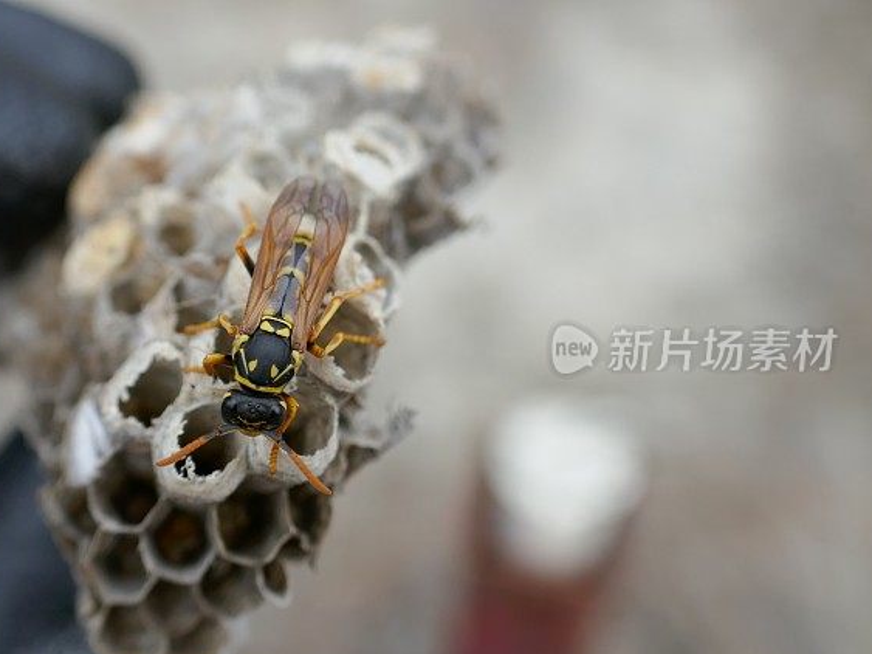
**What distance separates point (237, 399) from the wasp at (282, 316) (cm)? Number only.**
0.6

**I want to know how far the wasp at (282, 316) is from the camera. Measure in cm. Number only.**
10.1

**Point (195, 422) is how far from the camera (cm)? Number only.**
10.5

